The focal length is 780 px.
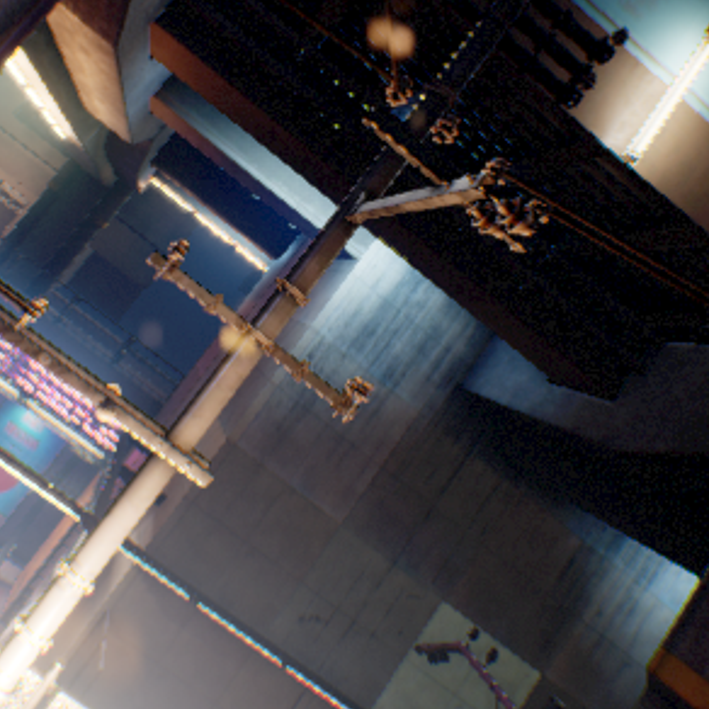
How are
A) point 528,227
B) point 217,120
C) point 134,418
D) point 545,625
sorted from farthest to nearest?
point 545,625 > point 217,120 > point 134,418 > point 528,227

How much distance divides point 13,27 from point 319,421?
11765 millimetres

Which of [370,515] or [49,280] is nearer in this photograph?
[370,515]

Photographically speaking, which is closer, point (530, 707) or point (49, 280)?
point (530, 707)

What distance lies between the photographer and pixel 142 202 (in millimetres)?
47067

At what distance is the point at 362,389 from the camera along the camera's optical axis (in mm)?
5639

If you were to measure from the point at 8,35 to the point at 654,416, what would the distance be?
10.3 metres

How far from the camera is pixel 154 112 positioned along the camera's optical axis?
17871 millimetres

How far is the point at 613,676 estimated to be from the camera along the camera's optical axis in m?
20.4

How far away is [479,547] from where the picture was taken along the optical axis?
19177 millimetres

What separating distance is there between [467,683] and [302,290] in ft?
53.5

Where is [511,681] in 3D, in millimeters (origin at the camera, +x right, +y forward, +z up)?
(3467, 19768, -7180)

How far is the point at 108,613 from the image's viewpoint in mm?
16855

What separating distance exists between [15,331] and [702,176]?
8178 mm

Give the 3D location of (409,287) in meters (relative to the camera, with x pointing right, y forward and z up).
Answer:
(1.20, 17.99, 1.65)

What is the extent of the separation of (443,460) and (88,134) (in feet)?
43.0

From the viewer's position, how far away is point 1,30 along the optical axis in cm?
739

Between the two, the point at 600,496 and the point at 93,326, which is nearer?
the point at 600,496

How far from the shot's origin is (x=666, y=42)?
9151 millimetres

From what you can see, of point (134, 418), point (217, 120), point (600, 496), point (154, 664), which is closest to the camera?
point (134, 418)

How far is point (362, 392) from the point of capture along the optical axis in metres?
5.63

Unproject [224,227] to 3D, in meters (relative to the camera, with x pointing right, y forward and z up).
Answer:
(-5.71, 32.96, 5.66)

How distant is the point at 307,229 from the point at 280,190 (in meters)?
1.69
